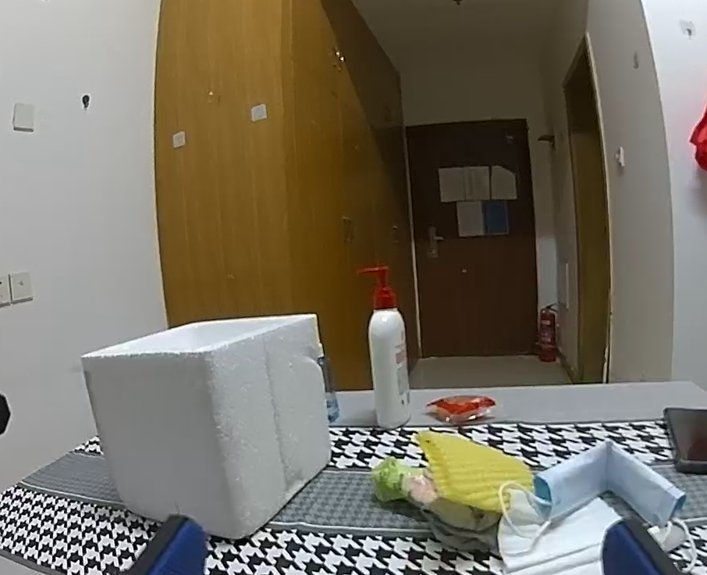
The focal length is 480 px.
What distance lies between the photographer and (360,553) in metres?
0.322

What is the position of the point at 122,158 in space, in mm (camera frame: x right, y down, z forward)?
(-888, -529, 1659)

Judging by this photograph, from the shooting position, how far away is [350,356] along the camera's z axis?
7.606ft

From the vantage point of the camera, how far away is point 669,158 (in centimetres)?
122.3

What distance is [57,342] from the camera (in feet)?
4.299

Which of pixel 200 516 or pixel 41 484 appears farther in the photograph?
pixel 41 484

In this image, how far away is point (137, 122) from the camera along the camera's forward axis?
68.11 inches

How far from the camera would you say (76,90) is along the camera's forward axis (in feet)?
4.561

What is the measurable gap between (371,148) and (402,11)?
3.373 ft

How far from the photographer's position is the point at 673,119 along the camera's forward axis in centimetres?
120.6

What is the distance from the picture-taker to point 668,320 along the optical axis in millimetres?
1302

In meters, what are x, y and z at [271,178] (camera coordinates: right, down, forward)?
(-0.299, -0.404, 1.710)

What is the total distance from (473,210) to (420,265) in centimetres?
66.7

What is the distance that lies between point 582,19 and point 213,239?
2.088m

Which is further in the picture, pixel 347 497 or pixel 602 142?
pixel 602 142

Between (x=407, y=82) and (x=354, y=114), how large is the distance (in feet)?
5.782

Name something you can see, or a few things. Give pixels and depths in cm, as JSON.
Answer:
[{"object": "white foam box", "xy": [211, 425], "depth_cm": 34.1}, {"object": "yellow ribbed sponge", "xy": [471, 467], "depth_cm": 31.0}, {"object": "red packet", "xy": [460, 405], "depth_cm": 57.4}, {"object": "dark phone", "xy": [701, 440], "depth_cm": 39.5}, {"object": "pump bottle", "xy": [389, 359], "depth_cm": 57.6}]

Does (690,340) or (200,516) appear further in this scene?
(690,340)
